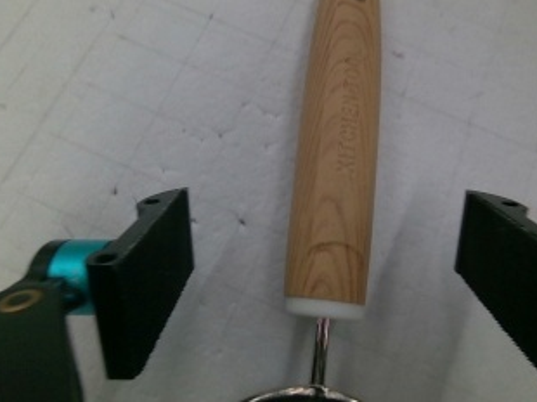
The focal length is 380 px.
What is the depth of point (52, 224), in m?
0.11
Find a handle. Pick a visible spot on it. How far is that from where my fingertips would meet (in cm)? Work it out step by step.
Where the fingertips would meet: at (321, 219), depth ≈ 11.4 cm
Handle: at (336, 149), depth ≈ 10.1 cm
Forward = object depth − fingertip depth = 10.1 − 11.4 = -1.3 cm
Right of the fingertips ≈ 0.3 cm
Down from the fingertips ≈ -1.9 cm
Distance = √(forward² + right² + down²) = √((-1.3)² + 0.3² + (-1.9)²) = 2.3 cm
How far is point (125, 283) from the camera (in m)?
0.06
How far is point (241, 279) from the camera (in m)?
0.11
